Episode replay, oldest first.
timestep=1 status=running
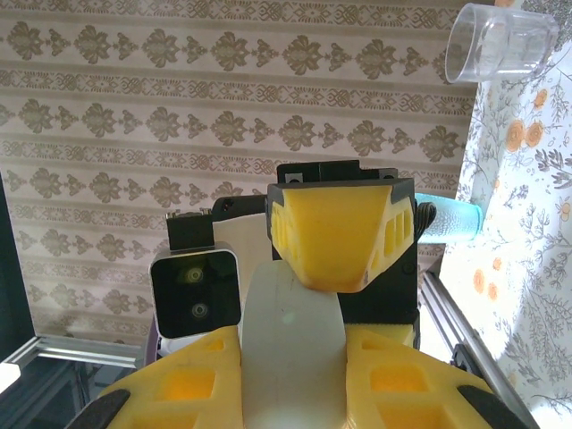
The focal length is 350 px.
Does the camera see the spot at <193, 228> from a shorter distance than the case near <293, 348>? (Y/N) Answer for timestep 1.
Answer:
N
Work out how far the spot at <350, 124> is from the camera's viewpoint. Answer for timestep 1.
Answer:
Maybe 26.3 inches.
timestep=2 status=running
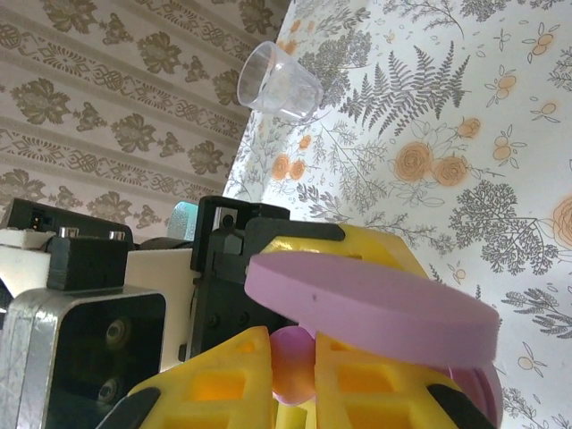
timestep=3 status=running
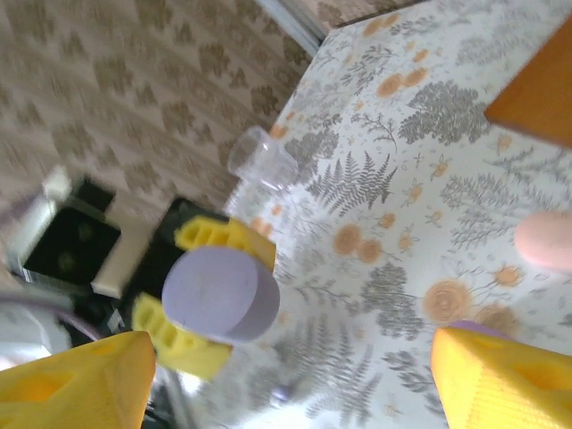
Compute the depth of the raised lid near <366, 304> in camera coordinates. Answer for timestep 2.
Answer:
Around 2.4 inches.
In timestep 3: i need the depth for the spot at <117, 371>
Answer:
Looks like 3.0 inches.
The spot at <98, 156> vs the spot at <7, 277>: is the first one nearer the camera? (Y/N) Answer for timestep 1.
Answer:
Y
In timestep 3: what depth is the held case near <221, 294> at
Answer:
The depth is 5.9 inches.
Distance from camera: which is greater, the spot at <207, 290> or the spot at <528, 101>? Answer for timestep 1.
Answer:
The spot at <528, 101> is further away.
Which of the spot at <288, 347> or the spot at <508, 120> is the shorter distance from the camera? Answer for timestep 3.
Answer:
The spot at <508, 120> is closest.
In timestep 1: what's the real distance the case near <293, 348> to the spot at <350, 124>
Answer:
It's about 25.1 inches.
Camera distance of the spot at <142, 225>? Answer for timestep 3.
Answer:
Close to 8.7 inches.
